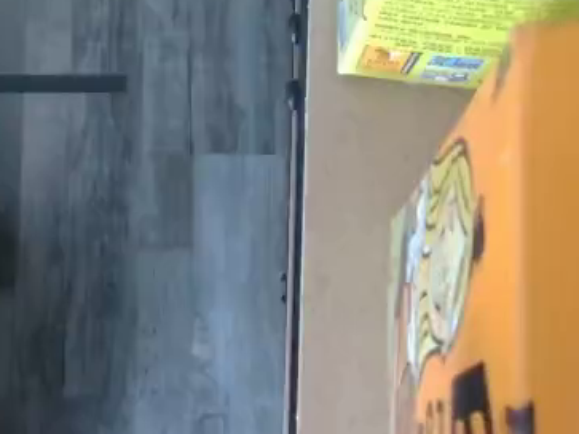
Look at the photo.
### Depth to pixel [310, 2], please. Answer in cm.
Roughly 27.8cm from the viewpoint.

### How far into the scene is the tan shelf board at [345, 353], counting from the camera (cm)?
It's 25.6cm away.

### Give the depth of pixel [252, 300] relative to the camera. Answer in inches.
I'd estimate 38.2in.

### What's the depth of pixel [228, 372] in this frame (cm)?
Around 95.7cm.

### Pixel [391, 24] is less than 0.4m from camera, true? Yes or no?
Yes

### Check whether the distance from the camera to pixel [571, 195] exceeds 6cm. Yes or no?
Yes

